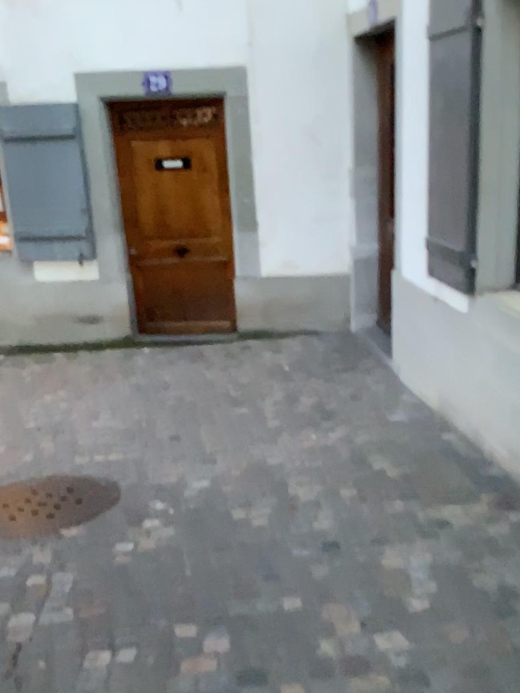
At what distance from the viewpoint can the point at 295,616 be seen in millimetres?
2716

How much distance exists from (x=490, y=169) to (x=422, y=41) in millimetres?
967

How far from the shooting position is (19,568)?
3328 millimetres

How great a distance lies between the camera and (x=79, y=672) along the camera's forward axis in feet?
8.30

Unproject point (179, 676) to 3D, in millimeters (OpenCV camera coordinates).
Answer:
(-236, 964, 2445)

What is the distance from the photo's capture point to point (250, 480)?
13.1ft

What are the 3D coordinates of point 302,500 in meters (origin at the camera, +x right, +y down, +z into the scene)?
(0.19, 0.68, 3.70)

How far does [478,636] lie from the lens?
2484 millimetres

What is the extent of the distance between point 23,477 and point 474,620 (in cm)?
261

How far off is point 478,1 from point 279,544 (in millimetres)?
2526

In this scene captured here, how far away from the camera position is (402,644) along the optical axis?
97.9 inches

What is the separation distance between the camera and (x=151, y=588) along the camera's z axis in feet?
9.92

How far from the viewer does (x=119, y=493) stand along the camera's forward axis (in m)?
4.01

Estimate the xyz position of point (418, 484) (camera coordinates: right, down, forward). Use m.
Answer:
(0.72, 0.63, 3.77)

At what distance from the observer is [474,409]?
4186 mm
